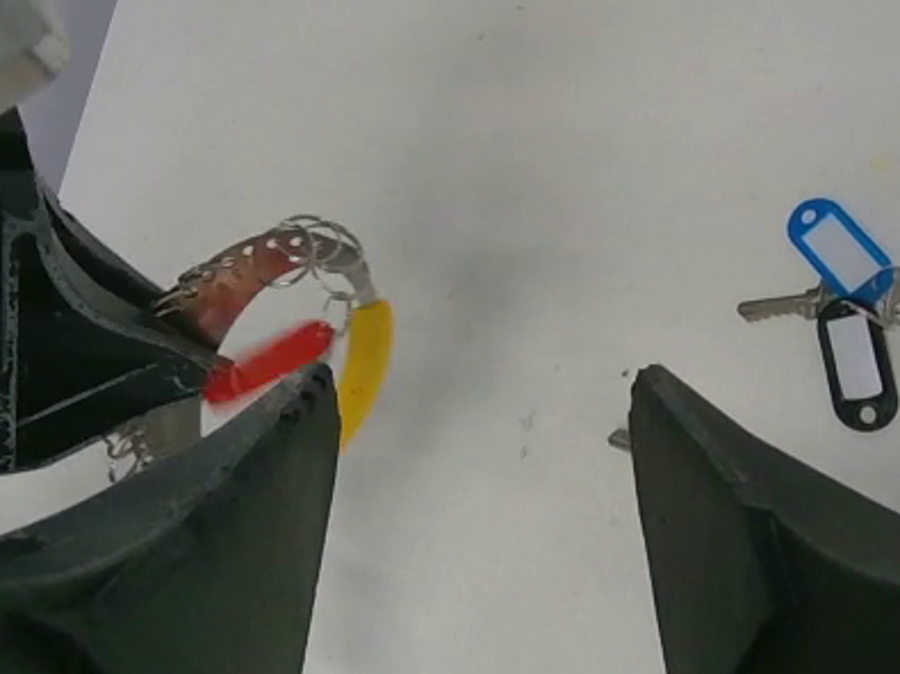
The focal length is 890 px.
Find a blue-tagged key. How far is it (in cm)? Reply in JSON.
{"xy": [851, 262], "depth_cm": 32.6}
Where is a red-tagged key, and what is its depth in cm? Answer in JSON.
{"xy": [304, 342], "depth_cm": 30.0}
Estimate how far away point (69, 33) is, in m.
0.826
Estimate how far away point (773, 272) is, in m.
0.345
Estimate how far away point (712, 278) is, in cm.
36.2
